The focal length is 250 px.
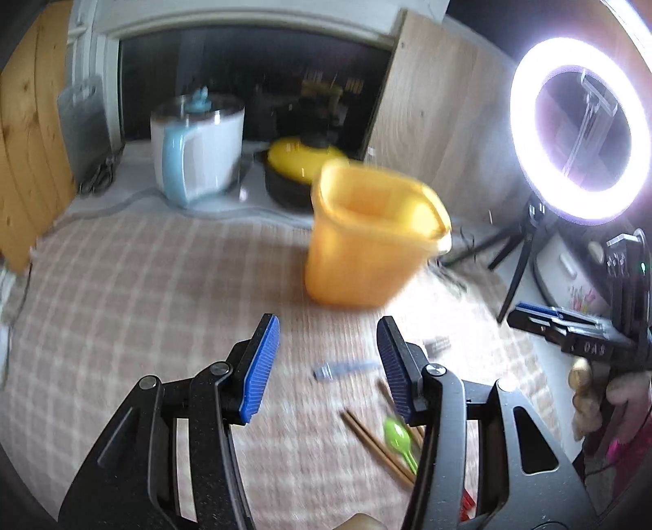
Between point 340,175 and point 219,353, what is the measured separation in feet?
0.764

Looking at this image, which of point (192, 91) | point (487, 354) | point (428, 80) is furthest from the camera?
point (192, 91)

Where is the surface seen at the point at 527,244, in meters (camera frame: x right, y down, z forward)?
(0.309, -0.022, 0.299)

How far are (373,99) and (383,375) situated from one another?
1.747ft

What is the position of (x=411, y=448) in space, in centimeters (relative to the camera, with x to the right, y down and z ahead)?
(8.8, 20.0, 19.7)

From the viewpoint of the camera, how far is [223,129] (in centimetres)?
32.0

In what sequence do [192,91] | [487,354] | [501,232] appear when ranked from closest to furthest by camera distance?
1. [487,354]
2. [501,232]
3. [192,91]

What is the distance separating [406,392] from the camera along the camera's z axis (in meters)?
0.068

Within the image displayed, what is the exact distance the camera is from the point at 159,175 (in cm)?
33.1

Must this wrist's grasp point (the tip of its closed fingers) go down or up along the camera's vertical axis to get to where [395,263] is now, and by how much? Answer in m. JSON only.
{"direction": "up", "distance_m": 0.030}

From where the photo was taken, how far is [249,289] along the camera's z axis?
0.294m

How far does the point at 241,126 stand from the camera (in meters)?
0.361

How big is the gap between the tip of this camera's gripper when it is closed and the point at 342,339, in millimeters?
160

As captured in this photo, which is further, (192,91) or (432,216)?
(192,91)

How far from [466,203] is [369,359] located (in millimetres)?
487

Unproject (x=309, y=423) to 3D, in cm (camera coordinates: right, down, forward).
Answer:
(-1.8, 16.0, 20.4)

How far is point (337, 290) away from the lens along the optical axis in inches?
11.00

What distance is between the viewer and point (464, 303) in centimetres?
36.4

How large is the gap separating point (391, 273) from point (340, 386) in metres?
0.131

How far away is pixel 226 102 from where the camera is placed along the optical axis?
0.353 metres

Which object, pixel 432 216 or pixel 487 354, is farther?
pixel 487 354

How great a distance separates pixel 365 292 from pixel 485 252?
38.1 cm

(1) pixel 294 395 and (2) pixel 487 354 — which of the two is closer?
(1) pixel 294 395

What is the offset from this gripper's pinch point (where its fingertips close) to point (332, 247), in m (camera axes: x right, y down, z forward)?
(0.005, -0.044, 0.100)

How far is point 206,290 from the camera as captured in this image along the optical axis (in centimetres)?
27.6

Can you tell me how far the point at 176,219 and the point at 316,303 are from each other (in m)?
0.253

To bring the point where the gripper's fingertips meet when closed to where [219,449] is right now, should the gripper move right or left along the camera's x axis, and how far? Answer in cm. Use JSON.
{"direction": "left", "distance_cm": 2.5}
